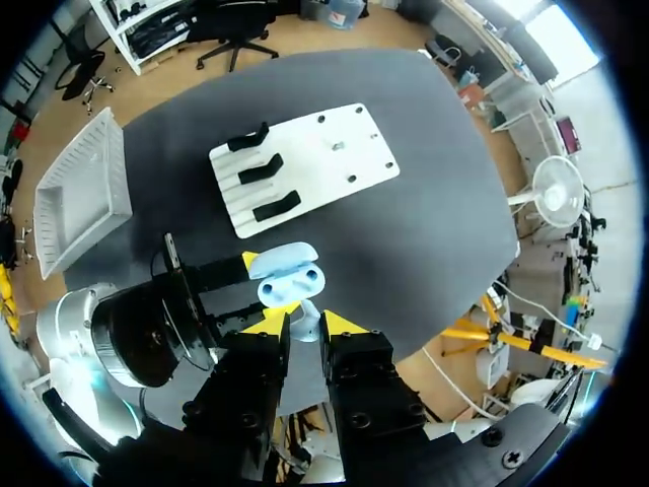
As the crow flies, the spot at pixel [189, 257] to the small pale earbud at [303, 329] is 275 mm.
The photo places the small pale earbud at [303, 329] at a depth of 107 mm.
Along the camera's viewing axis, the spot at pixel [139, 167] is 294 mm out.
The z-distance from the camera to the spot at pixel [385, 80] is 375 mm.
